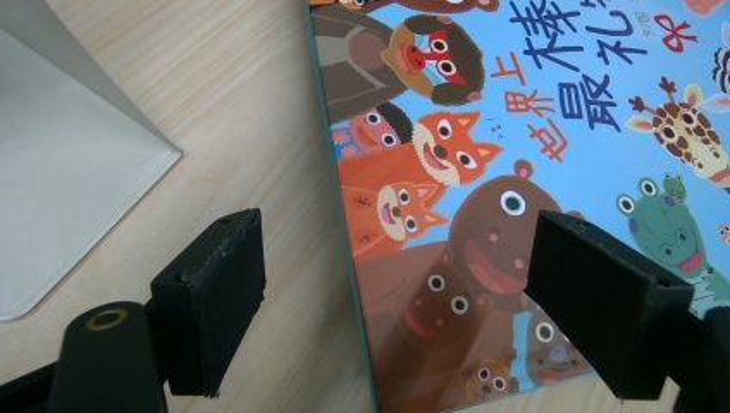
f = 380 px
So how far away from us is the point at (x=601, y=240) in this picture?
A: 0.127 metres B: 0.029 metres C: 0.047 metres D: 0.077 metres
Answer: D: 0.077 metres
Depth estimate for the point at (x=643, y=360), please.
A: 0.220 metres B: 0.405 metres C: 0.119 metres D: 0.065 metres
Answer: D: 0.065 metres
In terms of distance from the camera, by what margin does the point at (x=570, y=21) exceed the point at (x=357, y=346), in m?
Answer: 0.027 metres
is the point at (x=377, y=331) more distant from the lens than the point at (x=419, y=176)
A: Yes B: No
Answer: B: No
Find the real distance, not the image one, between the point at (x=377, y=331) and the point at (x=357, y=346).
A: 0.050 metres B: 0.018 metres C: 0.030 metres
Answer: A: 0.050 metres
